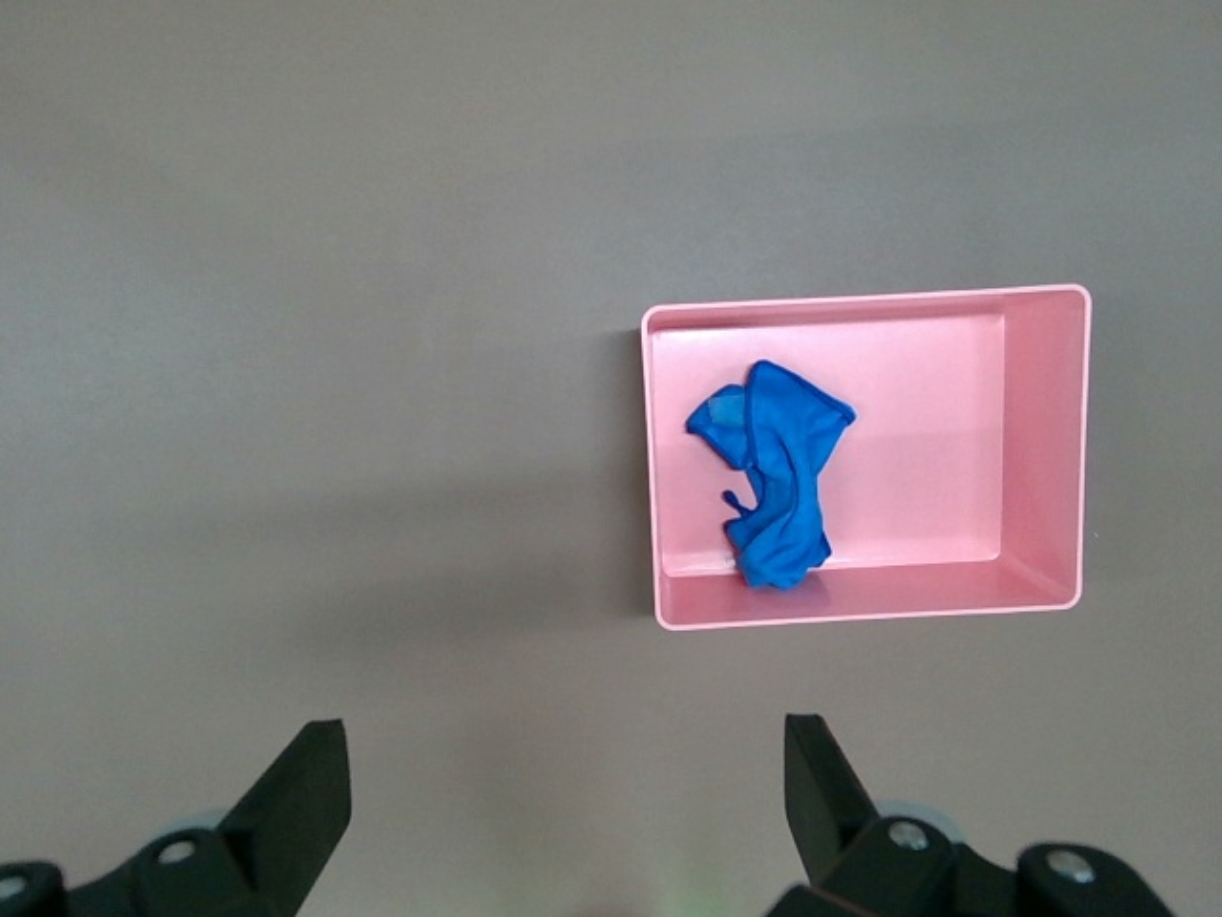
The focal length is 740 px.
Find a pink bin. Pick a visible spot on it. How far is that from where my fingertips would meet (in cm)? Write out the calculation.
Where the fingertips would meet: at (567, 730), depth ≈ 16.4 cm
Pink bin: at (951, 482), depth ≈ 63.7 cm
Ahead = object depth - fingertip depth = 63.7 - 16.4 = 47.3 cm
Right of the fingertips ≈ 30.2 cm
Down from the fingertips ≈ -4.2 cm
Total distance = √(ahead² + right² + down²) = √(47.3² + 30.2² + (-4.2)²) = 56.3 cm
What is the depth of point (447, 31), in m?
0.59
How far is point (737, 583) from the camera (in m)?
0.64
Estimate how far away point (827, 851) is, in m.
0.12
